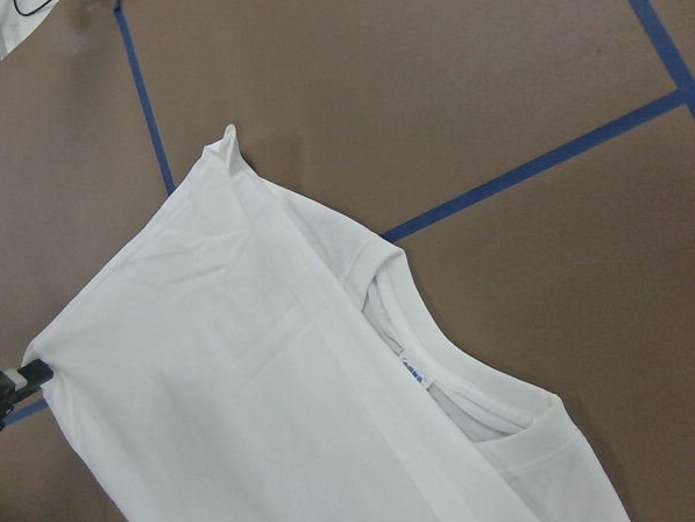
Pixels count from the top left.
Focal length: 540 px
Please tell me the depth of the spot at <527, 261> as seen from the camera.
0.360 m.
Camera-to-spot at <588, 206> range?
0.346 m.
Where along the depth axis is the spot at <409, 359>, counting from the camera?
0.385 m.
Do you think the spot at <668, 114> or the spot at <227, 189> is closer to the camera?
The spot at <668, 114>.
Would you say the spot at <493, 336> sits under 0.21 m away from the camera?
No.
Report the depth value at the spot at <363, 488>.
0.393 m.
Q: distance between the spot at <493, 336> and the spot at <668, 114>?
0.177 m.
